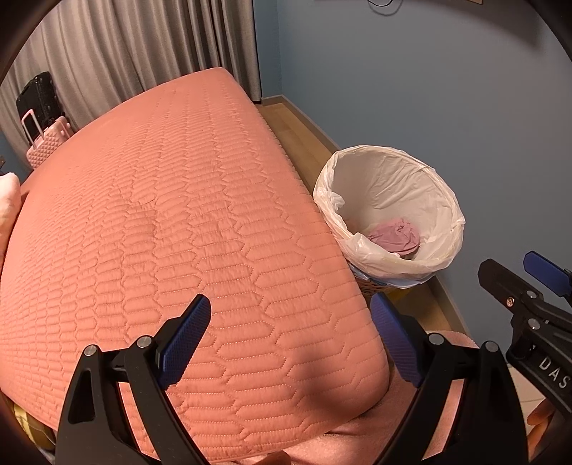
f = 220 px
Question: Need the farther of the point at (403, 320) and the point at (396, 163) from the camera.
Answer: The point at (396, 163) is farther.

Question: Need the farther of the point at (200, 366) and the point at (466, 277) from the camera.
Answer: The point at (466, 277) is farther.

Question: Need the farther of the point at (242, 363) and the point at (327, 222) from the camera.
Answer: The point at (327, 222) is farther.

